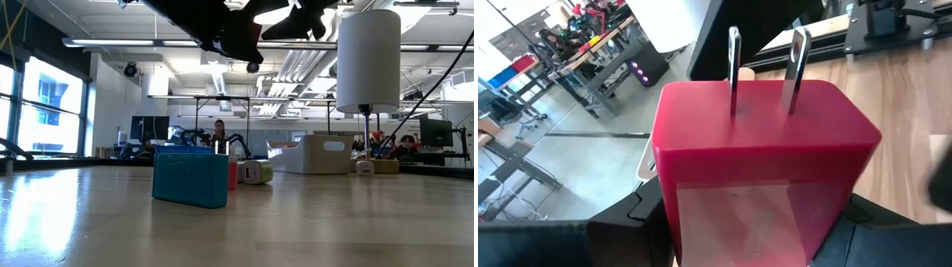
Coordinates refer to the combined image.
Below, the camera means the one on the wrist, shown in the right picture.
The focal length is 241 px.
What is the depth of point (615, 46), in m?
3.486
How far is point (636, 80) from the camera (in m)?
3.999
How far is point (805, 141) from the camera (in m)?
0.045
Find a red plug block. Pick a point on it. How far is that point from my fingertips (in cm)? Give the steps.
Where the fingertips would meet: at (739, 177), depth ≈ 11.0 cm
Red plug block: at (763, 141), depth ≈ 4.5 cm
Ahead = object depth − fingertip depth = 4.5 − 11.0 = -6.5 cm
Right of the fingertips ≈ -0.1 cm
Down from the fingertips ≈ -1.8 cm
Straight-line distance = √(ahead² + right² + down²) = √((-6.5)² + (-0.1)² + (-1.8)²) = 6.7 cm
